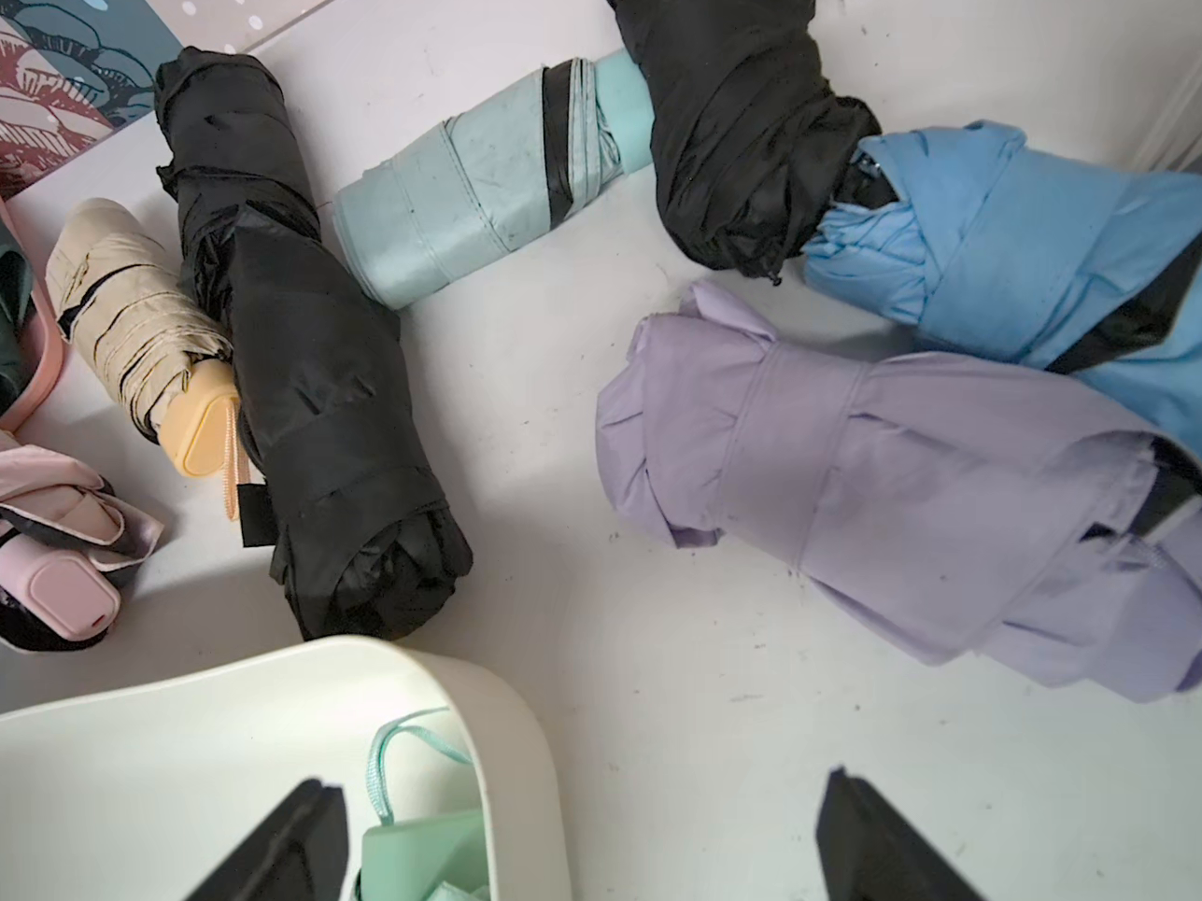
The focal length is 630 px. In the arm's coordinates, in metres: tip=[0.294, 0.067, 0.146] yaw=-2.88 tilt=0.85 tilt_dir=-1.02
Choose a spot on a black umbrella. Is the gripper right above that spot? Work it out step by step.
Black umbrella: at (371, 548)
Where the gripper would land: (700, 744)
Gap right in the image ~ -0.106 m
Gap up in the image ~ 0.059 m
Image right, in the arm's axes = (cos(yaw), sin(yaw)) = (cos(-2.88), sin(-2.88)) = (-0.966, -0.259)
Image up, in the arm's axes = (-sin(yaw), cos(yaw)) = (0.259, -0.966)
Move = gap right * image right + gap up * image up = -0.106 * (-0.966, -0.259) + 0.059 * (0.259, -0.966) = (0.118, -0.030) m
Target = tip + move = (0.294, 0.067) + (0.118, -0.030) = (0.412, 0.037) m
Distance to move = sqrt(0.118**2 + (-0.030)**2) = 0.122 m
Lined up (within 0.02 m)? 0.122 >= 0.02, so no
